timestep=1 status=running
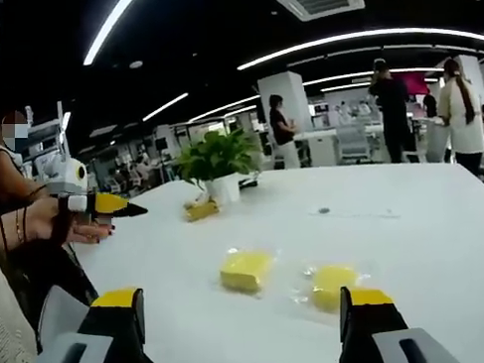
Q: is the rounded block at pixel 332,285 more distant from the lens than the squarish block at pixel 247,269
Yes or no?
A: No
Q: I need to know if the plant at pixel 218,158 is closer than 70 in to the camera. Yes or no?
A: Yes
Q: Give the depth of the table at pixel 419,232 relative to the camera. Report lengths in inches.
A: About 14.1 in
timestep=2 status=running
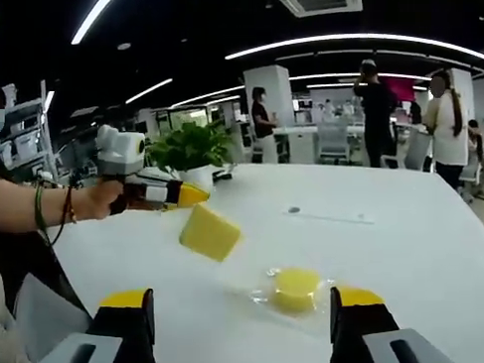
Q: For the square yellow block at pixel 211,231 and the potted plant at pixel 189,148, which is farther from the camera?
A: The potted plant
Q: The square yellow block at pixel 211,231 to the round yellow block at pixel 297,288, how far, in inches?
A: About 6.6 in
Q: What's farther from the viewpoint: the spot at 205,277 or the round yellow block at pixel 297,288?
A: The spot at 205,277
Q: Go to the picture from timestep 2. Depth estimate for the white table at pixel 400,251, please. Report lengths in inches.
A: About 14.1 in
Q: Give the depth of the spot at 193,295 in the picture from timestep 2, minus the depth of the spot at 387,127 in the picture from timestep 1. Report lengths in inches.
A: -72.5 in
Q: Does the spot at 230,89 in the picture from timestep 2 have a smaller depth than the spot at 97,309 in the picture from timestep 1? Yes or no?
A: No
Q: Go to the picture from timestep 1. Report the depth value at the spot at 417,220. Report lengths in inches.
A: About 15.8 in
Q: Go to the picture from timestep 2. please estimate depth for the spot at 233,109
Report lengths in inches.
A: About 217.5 in
